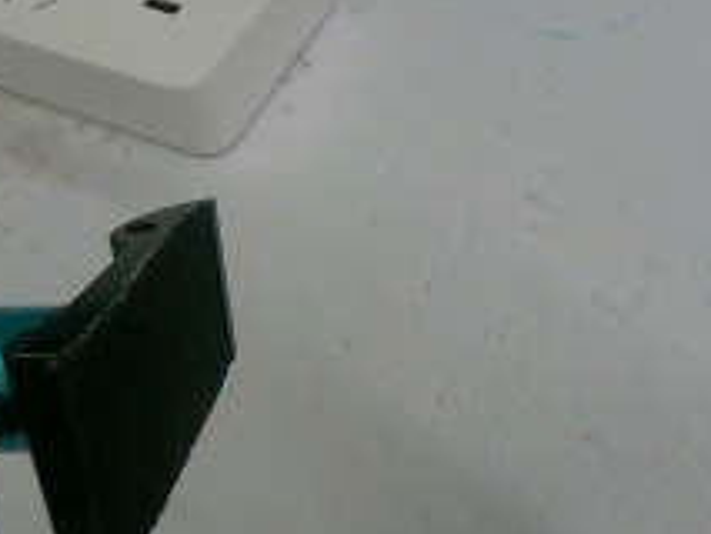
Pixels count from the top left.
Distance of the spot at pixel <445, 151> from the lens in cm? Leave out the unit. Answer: 22
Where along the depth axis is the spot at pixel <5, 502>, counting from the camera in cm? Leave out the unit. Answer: 18
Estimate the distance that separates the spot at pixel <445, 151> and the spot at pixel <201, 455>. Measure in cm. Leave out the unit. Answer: 11
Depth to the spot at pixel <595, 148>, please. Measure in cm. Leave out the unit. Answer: 22
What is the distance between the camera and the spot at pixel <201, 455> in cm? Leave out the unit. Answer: 18
